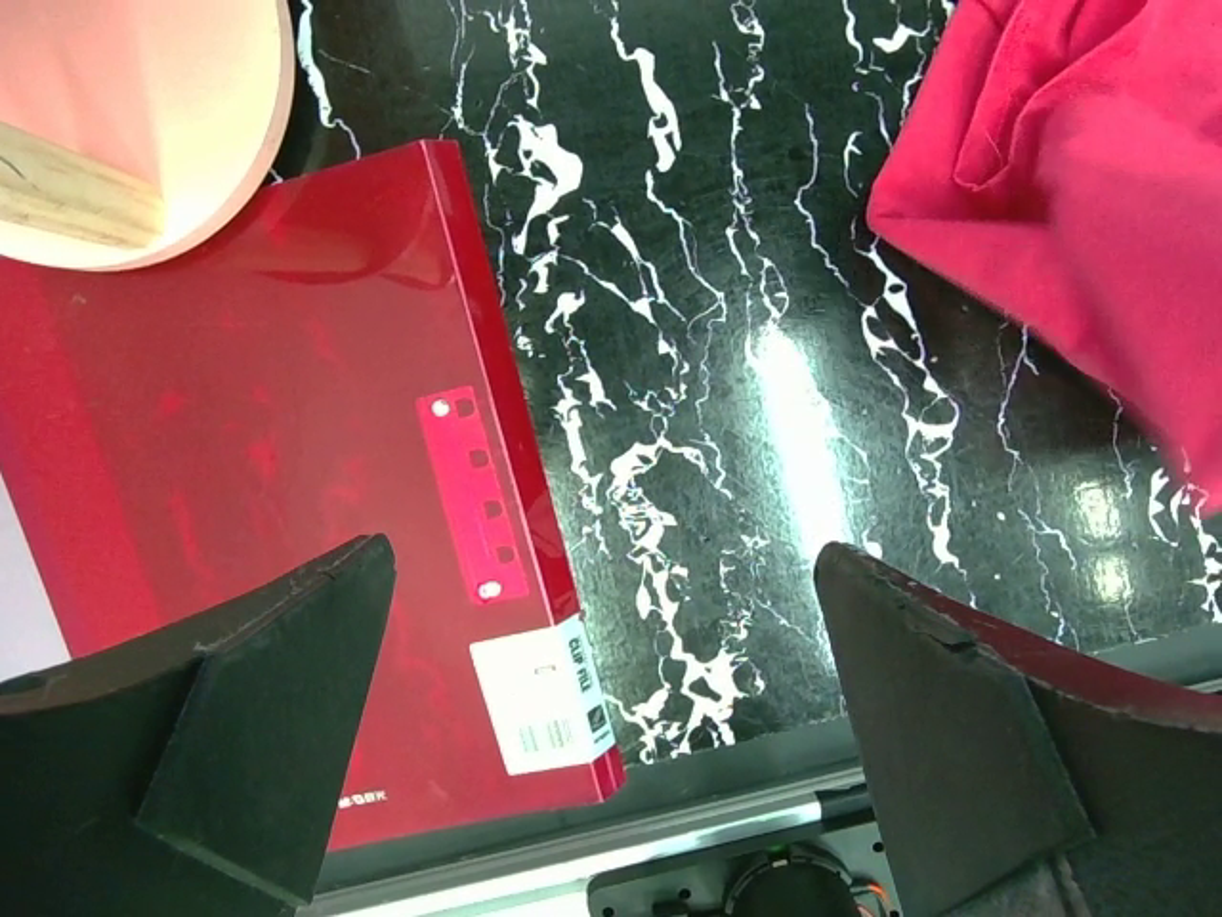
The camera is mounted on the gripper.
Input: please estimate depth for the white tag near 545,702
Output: approximately 14 in
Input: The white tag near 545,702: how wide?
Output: approximately 2 in
